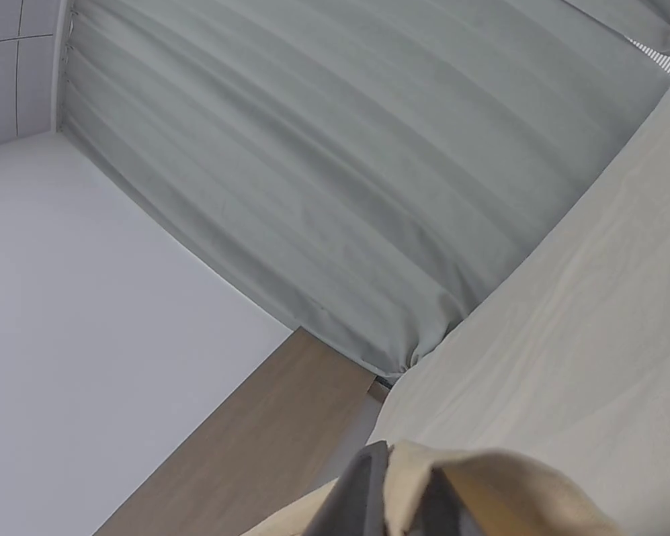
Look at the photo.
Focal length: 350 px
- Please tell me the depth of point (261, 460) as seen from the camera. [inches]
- Point (261, 460) sits about 41.0 inches away.
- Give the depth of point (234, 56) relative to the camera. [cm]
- Looks like 109.1 centimetres.
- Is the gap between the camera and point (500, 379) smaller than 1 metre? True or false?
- true
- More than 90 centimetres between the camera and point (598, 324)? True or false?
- false
